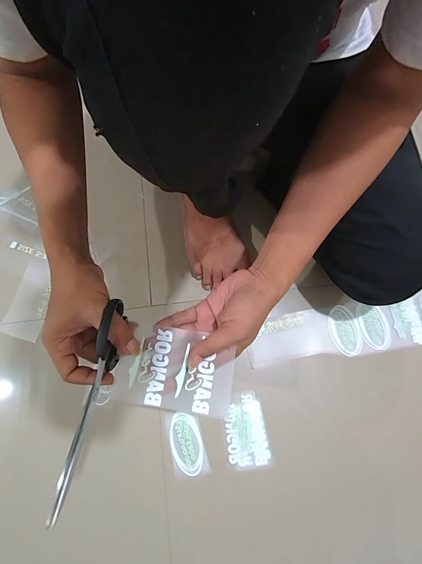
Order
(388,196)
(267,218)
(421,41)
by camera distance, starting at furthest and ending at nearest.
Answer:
(267,218)
(388,196)
(421,41)

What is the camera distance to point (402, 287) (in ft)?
1.344

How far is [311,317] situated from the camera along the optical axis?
0.506m

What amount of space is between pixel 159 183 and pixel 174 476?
423mm

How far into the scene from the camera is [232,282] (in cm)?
36.1

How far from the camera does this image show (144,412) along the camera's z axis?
0.458 meters

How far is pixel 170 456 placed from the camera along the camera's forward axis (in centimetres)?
43.8

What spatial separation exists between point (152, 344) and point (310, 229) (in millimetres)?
230

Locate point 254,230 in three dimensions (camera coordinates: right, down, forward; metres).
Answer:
(0.084, -0.102, 0.557)

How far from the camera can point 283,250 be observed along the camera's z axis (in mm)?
344

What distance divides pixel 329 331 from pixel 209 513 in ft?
1.120

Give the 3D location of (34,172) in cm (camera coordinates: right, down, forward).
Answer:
(-20.7, -12.8, 32.3)

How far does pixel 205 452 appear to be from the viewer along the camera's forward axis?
1.452 feet

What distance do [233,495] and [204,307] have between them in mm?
303

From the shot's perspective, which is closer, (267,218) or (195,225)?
(195,225)

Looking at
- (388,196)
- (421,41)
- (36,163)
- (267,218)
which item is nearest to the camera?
(421,41)

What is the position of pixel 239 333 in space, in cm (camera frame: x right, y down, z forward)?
(3.1, 5.7, 31.3)

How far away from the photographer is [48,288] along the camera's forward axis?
514 mm

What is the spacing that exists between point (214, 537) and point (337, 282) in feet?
1.403

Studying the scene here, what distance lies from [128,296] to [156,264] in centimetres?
8.0

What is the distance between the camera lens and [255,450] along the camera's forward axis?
0.444 metres

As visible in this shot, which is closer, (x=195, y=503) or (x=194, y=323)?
(x=194, y=323)

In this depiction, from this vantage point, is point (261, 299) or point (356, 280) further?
point (356, 280)
